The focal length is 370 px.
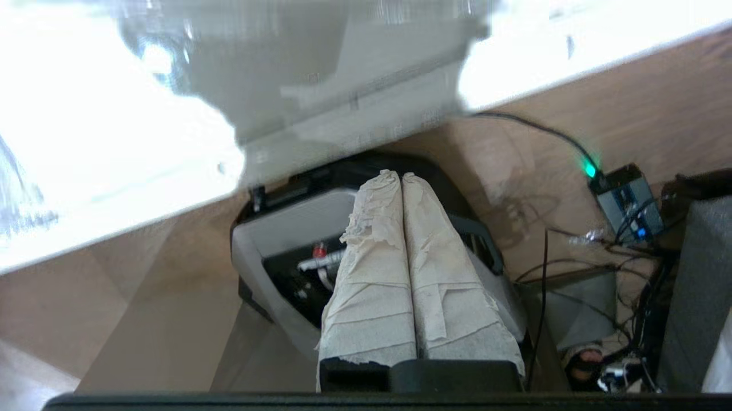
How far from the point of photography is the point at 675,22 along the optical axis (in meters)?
0.246

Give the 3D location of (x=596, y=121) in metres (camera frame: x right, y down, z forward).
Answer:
(0.447, -0.165, 0.714)

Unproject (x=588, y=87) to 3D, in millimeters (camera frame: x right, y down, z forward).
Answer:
(409, -219, 677)

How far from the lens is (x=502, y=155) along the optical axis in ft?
2.571

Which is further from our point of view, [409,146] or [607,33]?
[409,146]

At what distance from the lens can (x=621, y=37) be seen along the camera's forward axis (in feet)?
0.831

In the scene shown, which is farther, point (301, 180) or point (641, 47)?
point (301, 180)

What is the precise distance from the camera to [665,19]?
0.807 ft

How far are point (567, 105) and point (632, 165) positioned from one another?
0.700ft

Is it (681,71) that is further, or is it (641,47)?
(681,71)

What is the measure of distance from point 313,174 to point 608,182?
0.625 metres

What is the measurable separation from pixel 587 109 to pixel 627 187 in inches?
8.24

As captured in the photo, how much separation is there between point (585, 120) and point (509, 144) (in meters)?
0.146

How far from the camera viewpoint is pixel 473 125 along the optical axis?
752 mm

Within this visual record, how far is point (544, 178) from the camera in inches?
31.83

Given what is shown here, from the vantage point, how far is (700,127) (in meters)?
0.703

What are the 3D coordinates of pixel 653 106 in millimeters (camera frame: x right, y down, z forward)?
(537, -187, 685)

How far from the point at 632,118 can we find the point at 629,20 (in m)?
0.566

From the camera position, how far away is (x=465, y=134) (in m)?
0.764

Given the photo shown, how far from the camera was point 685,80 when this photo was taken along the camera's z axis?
2.134 feet

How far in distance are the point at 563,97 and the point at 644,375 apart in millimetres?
904
